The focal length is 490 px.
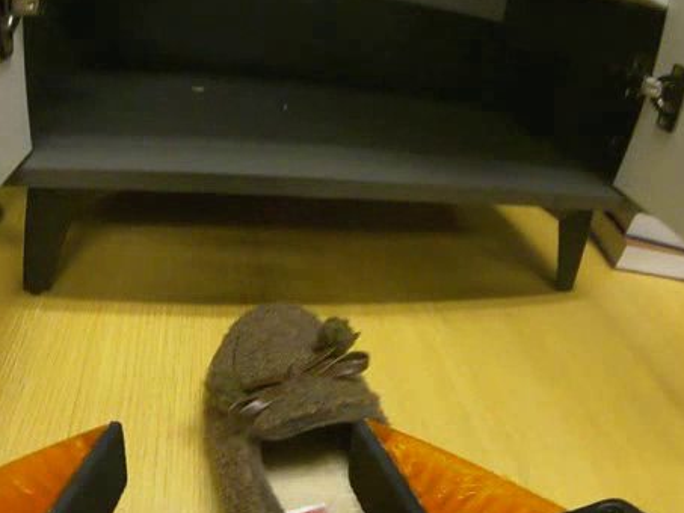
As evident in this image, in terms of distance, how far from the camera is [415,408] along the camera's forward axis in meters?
0.287

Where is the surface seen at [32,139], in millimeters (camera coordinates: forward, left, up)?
(251, 194, 83)

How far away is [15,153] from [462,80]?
50.5 centimetres

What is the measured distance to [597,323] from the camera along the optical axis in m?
0.389

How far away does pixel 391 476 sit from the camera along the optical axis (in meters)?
0.117

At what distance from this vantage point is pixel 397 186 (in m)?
0.279

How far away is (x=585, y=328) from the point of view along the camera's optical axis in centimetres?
38.0

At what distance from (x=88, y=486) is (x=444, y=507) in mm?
90

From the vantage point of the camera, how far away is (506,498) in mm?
100

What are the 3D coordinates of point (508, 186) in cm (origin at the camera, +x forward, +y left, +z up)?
(30.2, -11.1, 5.0)

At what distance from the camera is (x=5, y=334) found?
0.832 ft

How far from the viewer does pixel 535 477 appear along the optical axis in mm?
250

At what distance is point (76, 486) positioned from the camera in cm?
9.5

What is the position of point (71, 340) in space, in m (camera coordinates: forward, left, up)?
(0.268, 0.169, -0.064)

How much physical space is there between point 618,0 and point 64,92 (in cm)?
48.4
